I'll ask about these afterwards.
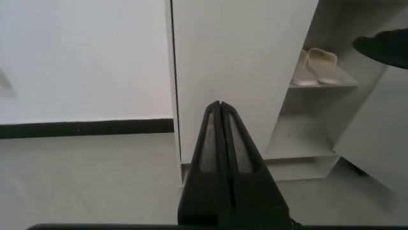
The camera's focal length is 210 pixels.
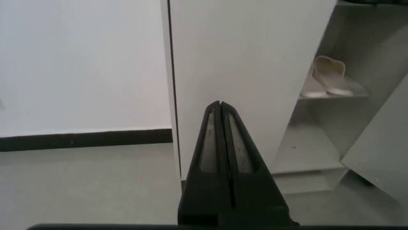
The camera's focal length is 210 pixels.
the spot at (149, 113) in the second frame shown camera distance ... 71.7 cm.
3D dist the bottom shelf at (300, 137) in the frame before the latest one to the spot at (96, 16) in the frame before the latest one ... 70.2 cm.
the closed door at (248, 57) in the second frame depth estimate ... 32.0 cm.
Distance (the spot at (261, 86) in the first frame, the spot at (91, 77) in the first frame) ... 54.4 cm.
